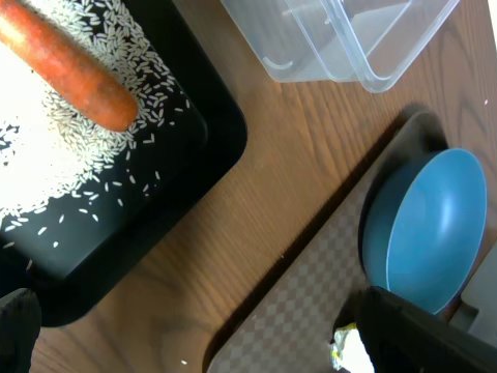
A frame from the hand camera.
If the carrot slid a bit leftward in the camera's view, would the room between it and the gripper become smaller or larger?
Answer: larger
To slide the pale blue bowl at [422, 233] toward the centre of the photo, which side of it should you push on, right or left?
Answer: right
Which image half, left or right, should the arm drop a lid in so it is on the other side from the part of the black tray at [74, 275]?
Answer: right
